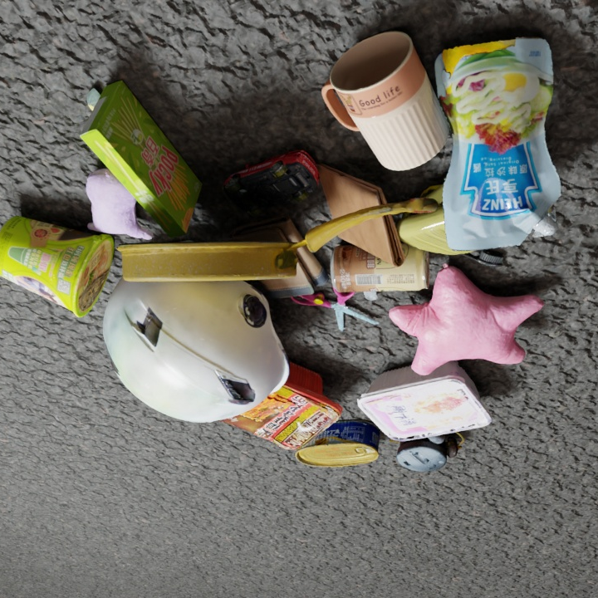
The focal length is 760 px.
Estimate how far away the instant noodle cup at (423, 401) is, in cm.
114.9
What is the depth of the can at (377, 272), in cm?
93.6
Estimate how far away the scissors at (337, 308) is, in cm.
103.1
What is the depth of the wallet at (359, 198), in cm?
86.1
